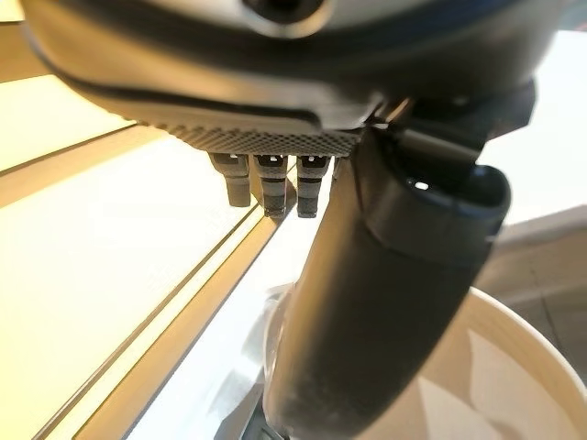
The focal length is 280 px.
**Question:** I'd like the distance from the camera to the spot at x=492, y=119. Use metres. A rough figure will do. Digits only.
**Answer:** 0.05

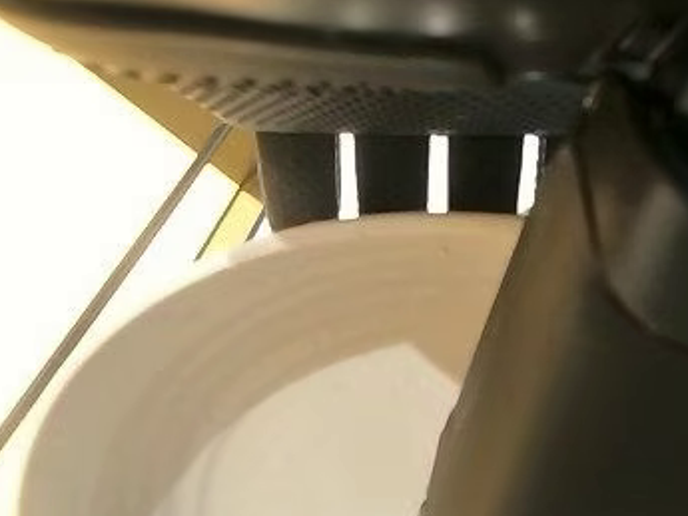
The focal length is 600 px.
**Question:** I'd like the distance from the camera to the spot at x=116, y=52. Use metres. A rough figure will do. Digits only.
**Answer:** 0.07

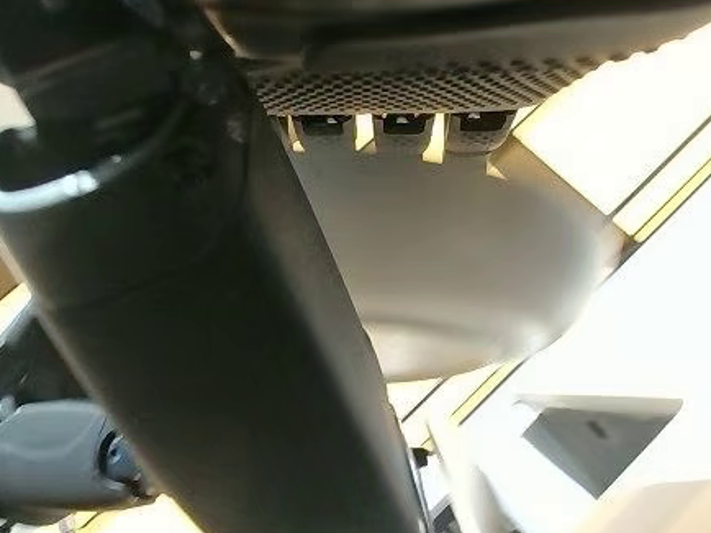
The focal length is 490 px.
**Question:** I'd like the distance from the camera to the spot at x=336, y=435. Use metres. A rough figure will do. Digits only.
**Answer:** 0.07

